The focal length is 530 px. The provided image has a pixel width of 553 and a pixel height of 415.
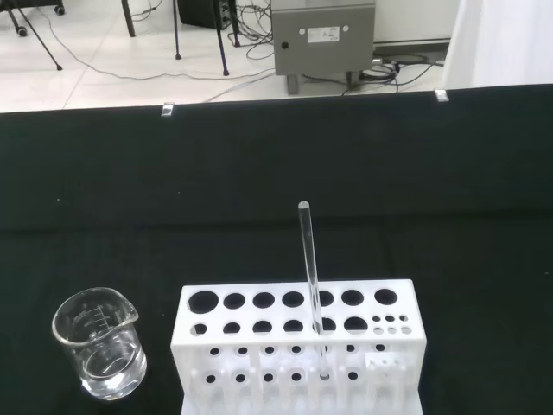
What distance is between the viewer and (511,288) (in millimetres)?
615

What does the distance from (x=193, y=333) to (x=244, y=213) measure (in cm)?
28.0

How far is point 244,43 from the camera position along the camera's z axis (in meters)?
2.99

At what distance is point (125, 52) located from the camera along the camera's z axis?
300.1 centimetres

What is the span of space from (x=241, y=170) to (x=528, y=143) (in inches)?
17.65

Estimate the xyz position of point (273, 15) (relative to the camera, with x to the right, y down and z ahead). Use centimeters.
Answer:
(-2.4, -82.2, 225.4)

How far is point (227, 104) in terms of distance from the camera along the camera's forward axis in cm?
97.9

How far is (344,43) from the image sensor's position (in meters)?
2.34

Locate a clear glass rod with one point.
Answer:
(312, 276)

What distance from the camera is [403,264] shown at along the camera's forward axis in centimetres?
65.1

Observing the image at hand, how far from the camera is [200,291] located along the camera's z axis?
1.718 ft

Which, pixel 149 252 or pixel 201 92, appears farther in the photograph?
pixel 201 92

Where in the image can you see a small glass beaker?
(98, 354)

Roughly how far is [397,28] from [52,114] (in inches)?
77.75

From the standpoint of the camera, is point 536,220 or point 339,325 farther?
point 536,220

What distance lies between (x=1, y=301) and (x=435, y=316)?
51.5cm

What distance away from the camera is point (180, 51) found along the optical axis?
2.97 m

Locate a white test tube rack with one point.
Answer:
(297, 347)

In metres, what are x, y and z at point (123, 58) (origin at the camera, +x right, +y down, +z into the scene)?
(-0.858, -0.832, 2.943)

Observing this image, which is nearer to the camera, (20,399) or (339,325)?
(339,325)
